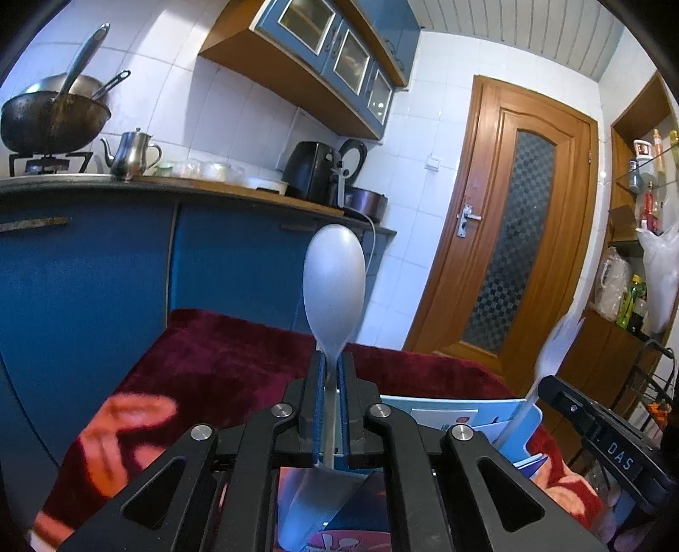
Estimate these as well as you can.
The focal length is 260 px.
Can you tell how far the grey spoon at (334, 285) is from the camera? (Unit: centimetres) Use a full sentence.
Seen from the camera, the grey spoon at (334, 285) lies at a depth of 11.6 centimetres.
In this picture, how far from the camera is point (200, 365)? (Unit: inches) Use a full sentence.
Relative to the camera, point (200, 365) sits at a depth of 10.6 inches.
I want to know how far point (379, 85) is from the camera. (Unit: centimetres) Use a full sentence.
From where the picture was taken, point (379, 85) is about 110.2 centimetres away.
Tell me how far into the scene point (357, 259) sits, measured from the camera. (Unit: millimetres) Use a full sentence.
Point (357, 259) is at a depth of 119 millimetres.
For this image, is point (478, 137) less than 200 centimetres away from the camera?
yes
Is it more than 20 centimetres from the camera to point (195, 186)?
yes
